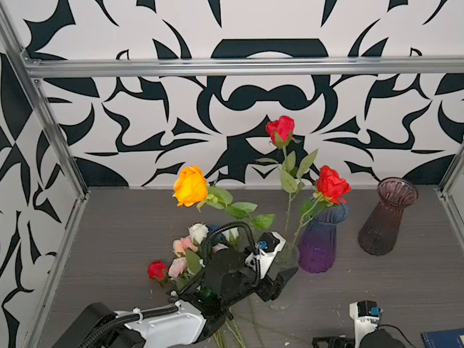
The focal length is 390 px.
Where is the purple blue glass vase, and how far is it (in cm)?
(316, 246), 107.2 cm
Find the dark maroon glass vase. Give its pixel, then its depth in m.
(379, 232), 1.017 m
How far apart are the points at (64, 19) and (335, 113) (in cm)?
72.0
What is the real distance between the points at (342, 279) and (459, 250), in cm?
38.1
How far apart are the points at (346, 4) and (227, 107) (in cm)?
38.6
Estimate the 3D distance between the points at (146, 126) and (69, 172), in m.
0.296
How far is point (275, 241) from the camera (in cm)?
74.5
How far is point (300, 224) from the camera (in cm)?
82.3
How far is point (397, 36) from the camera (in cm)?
92.5
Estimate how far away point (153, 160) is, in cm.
120.9
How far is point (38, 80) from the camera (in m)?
0.982
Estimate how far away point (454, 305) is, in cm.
98.4
